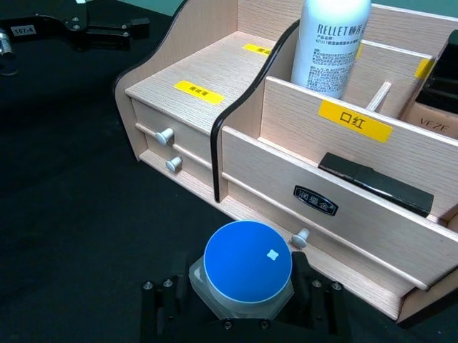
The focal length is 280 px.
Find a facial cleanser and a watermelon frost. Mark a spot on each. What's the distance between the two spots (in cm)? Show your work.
Facial cleanser: pixel (333, 43), depth ≈ 18.6 cm
Watermelon frost: pixel (247, 261), depth ≈ 16.9 cm
Difference in the image plane ≈ 15.1 cm
Depth difference = 18.6 - 16.9 = 1.7 cm
Straight-line distance = sqrt(difference in the image plane^2 + depth difference^2) = sqrt(15.1^2 + 1.7^2) = 15.2 cm
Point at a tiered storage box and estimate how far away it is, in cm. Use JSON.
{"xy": [215, 64], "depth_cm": 28.3}
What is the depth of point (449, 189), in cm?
18.1
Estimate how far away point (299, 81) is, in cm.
21.7
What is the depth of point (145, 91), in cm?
25.1
